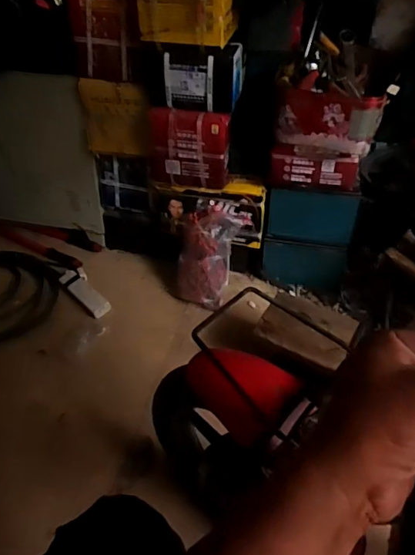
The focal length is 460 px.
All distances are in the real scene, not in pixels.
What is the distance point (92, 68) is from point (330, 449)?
118.5 cm

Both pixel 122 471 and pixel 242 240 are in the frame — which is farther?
pixel 242 240

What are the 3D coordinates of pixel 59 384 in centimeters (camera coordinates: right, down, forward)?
(-35.2, 25.3, 111.0)

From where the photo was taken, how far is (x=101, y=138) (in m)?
1.243

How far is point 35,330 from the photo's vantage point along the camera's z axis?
125.4 centimetres

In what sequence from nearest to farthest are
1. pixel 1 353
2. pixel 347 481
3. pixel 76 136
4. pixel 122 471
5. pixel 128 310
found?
pixel 347 481 → pixel 122 471 → pixel 1 353 → pixel 128 310 → pixel 76 136

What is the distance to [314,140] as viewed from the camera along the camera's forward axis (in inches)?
40.31

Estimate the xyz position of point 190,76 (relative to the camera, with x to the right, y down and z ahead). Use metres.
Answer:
(-0.040, -0.475, 1.070)

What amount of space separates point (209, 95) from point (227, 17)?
171 mm

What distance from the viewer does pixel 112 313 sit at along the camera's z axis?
1.274m

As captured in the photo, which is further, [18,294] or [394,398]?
[18,294]

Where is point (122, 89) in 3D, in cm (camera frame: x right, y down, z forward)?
(-22.0, -48.9, 117.6)

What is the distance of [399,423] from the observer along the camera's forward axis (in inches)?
9.88

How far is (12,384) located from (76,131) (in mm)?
794

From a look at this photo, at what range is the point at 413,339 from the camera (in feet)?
0.960

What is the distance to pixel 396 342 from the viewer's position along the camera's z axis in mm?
290

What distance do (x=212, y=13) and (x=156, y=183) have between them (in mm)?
465

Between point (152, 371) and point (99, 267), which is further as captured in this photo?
point (99, 267)

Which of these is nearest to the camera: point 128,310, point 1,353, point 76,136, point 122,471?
point 122,471

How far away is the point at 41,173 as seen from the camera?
1553 millimetres

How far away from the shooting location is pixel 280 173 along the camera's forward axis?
3.745ft

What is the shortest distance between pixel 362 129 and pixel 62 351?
907 mm

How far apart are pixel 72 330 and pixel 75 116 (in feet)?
2.144
